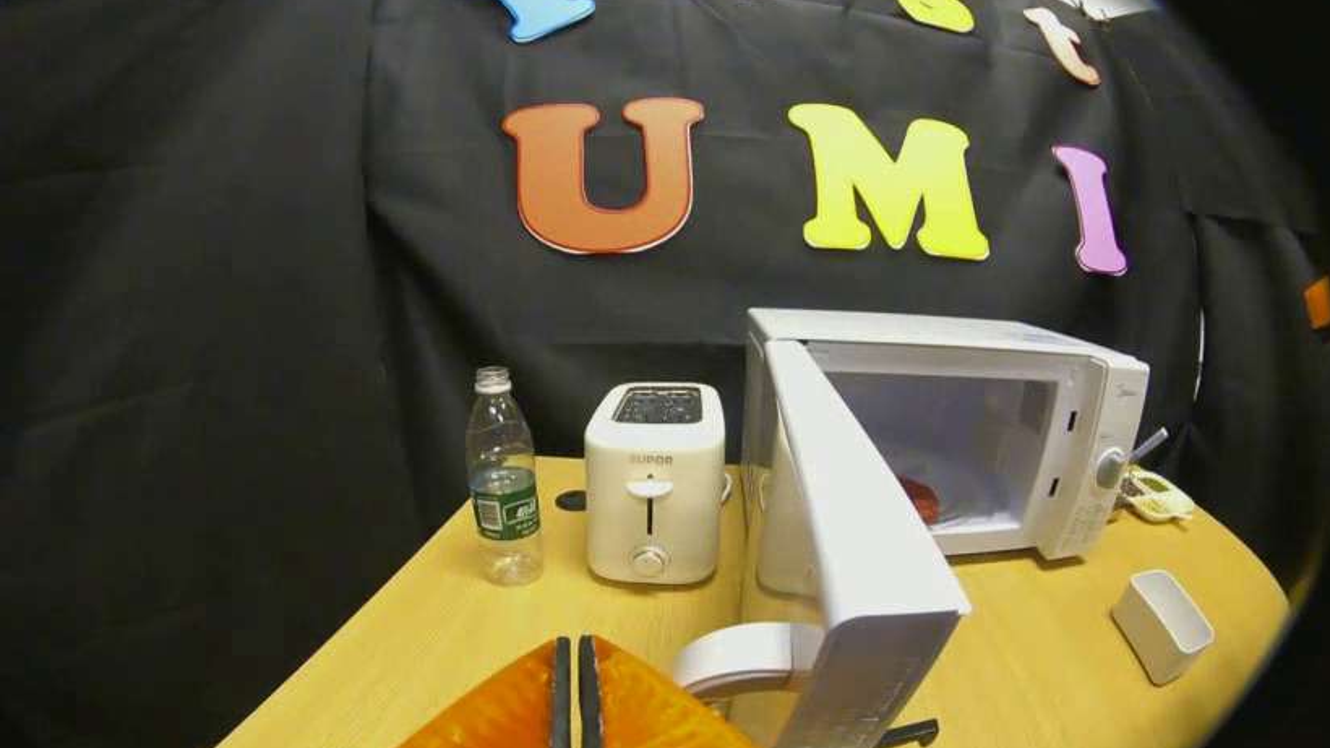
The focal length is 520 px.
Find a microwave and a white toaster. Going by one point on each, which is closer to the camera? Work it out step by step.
Microwave: pixel (938, 427), depth ≈ 52.3 cm
White toaster: pixel (656, 427), depth ≈ 42.7 cm
Depths: 42.7 < 52.3
Answer: white toaster
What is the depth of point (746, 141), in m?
0.667
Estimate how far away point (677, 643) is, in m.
0.362
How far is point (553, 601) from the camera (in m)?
0.422
